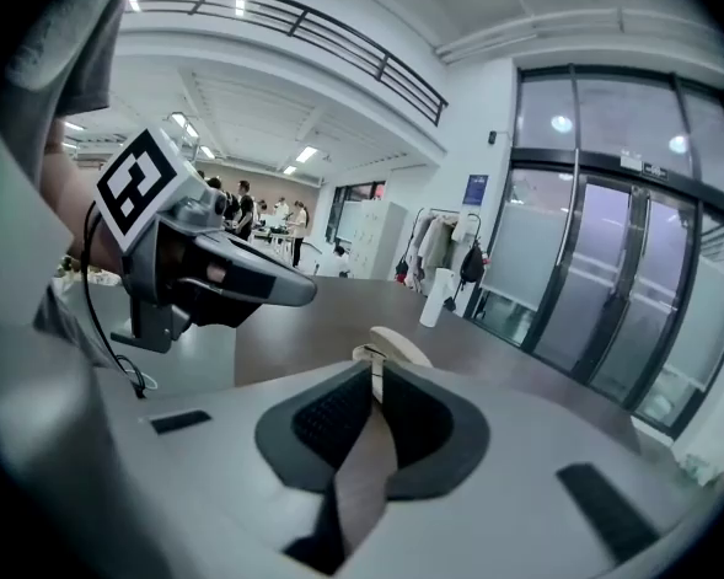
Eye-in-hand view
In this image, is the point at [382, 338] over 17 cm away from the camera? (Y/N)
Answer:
Y
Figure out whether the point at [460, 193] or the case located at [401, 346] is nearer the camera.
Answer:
case located at [401, 346]
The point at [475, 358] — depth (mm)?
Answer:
466
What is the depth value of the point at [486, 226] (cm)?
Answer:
201.2
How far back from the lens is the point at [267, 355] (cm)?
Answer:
32.4
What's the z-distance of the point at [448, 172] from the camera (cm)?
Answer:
239.6
